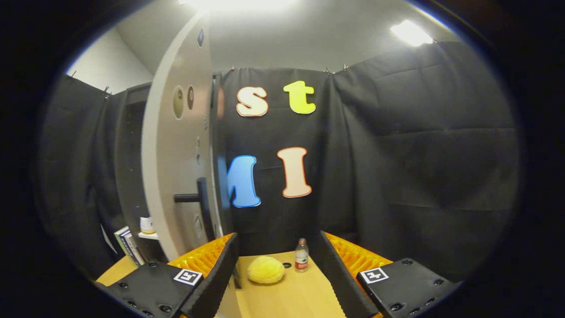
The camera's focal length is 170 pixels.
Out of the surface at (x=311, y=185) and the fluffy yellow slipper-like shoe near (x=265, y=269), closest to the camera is the fluffy yellow slipper-like shoe near (x=265, y=269).
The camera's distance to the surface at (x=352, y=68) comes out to 779 mm.
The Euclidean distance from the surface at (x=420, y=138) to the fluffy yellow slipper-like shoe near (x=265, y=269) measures 835 mm.
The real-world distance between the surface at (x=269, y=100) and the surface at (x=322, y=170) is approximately 491 mm.
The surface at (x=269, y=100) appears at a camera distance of 811 mm.
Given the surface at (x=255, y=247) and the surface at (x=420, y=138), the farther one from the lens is the surface at (x=255, y=247).
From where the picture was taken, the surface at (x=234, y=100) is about 789 mm away.
